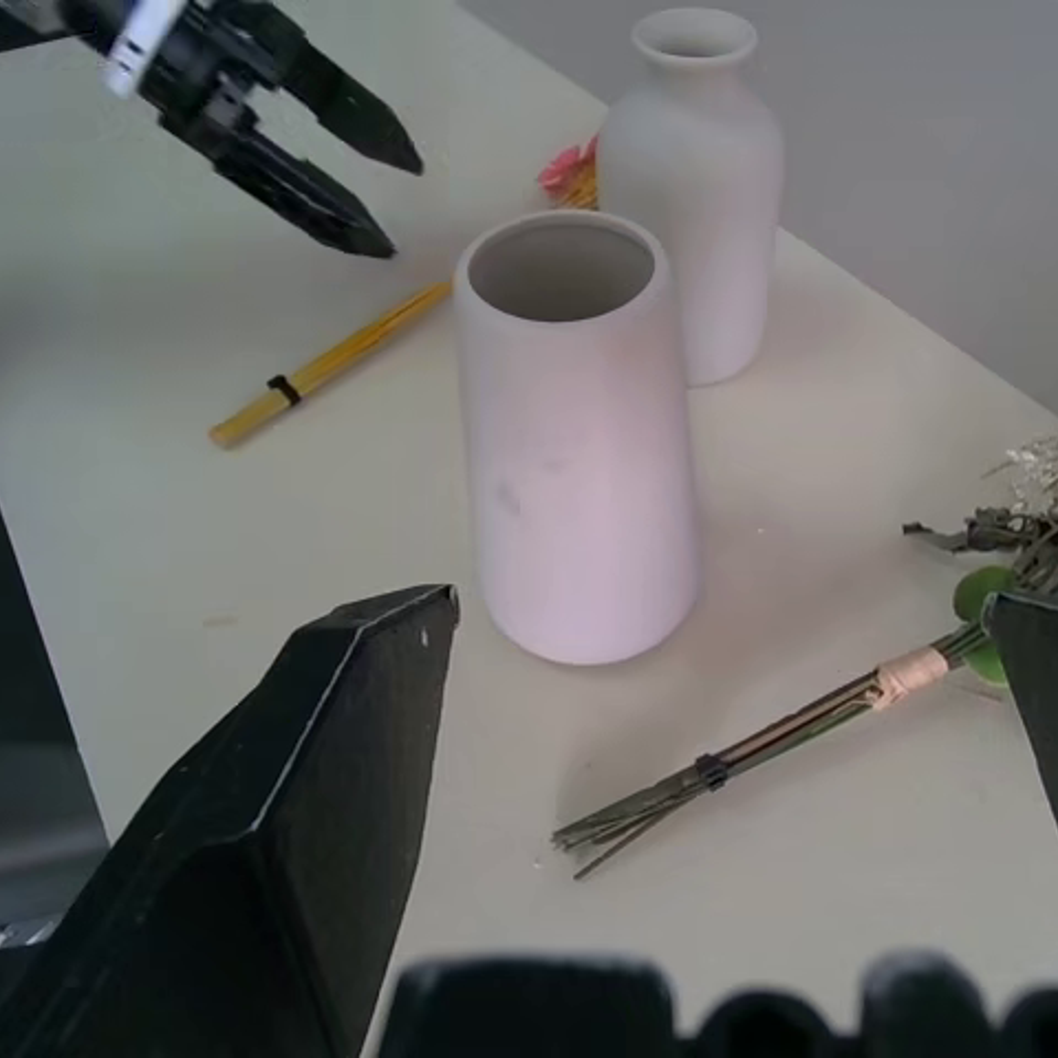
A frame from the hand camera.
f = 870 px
### Actual length of the wide vase, please. (in metres)
Around 0.147 m

### What's the wide vase's width? (in metres)
Around 0.064 m

### Camera-to-wide vase range? (in metres)
Around 0.235 m

